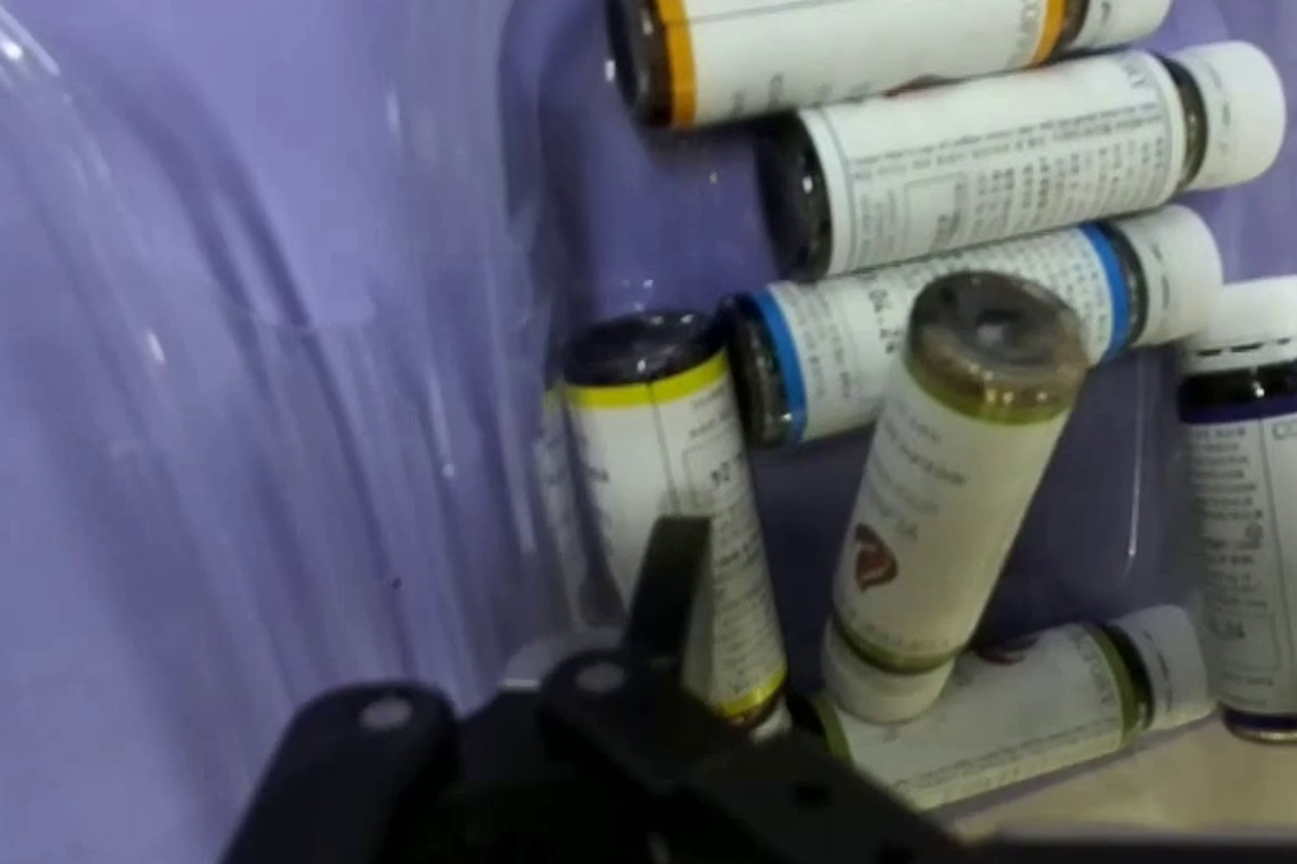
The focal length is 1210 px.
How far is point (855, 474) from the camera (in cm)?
20.1
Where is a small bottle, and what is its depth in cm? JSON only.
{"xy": [1281, 611], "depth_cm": 20.3}
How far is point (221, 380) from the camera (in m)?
0.171
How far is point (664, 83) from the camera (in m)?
0.156
